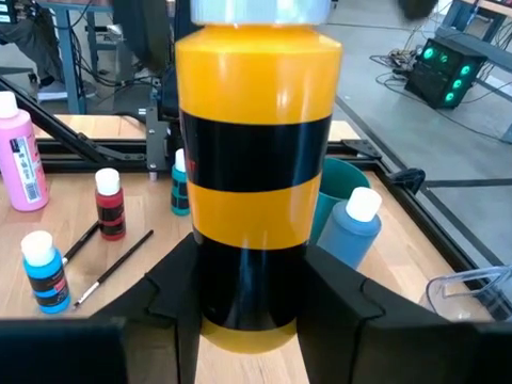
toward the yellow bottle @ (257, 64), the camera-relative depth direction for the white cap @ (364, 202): closer
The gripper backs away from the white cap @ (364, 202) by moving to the left.
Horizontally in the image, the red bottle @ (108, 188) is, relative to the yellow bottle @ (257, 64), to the left.
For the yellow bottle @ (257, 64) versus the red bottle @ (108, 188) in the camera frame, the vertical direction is up.
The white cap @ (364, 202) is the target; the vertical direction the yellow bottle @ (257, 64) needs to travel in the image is down.
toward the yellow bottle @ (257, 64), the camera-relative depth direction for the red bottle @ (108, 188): closer
